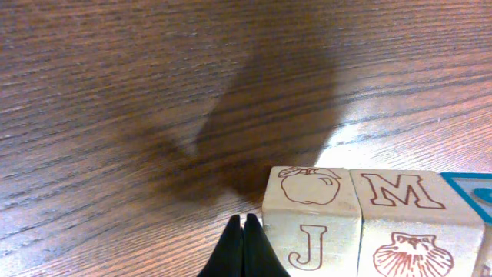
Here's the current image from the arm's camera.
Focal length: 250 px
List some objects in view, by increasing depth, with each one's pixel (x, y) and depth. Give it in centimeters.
1. wooden letter block: [415, 225]; 7.5 cm
2. wooden letter block: [312, 216]; 7.9 cm

